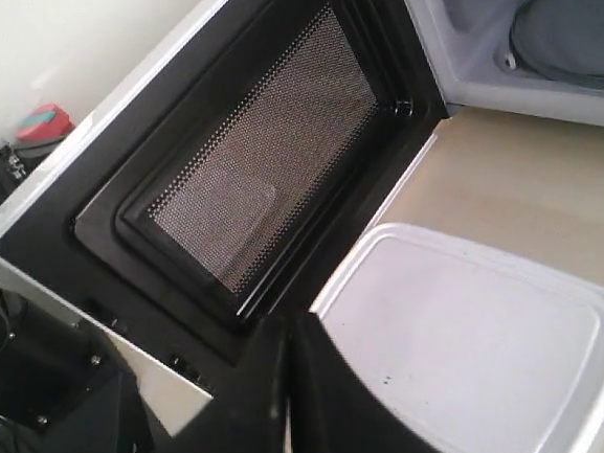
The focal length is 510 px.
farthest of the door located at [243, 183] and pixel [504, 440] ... door located at [243, 183]
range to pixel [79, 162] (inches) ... 12.1
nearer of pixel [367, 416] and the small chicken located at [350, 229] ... No small chicken in view.
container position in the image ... [472, 344]
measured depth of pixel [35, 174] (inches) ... 12.2
